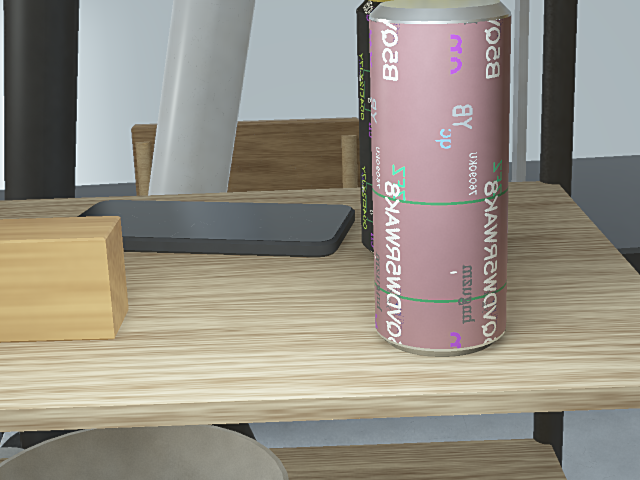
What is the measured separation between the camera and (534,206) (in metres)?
0.638

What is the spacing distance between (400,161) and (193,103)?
430mm

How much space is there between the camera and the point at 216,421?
1.332ft

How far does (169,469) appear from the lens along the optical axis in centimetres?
68.8

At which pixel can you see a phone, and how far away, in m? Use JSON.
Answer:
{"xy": [229, 227], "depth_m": 0.588}

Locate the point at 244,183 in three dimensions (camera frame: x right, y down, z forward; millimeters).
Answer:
(-141, -105, 2078)

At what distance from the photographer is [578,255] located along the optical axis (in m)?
0.550

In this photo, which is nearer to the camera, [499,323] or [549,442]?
[499,323]

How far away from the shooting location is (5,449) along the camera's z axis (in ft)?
2.979

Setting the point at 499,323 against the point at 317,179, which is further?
the point at 317,179

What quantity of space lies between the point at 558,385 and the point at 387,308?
73 mm

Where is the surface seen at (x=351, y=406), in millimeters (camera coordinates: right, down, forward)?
(11, 60, 405)

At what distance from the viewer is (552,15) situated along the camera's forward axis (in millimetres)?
655

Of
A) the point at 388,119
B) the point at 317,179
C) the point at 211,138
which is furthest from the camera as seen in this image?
the point at 317,179

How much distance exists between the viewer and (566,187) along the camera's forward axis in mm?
685

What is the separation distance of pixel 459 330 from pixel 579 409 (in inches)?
2.12

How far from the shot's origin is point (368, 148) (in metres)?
0.534

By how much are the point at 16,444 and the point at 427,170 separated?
2.591 ft
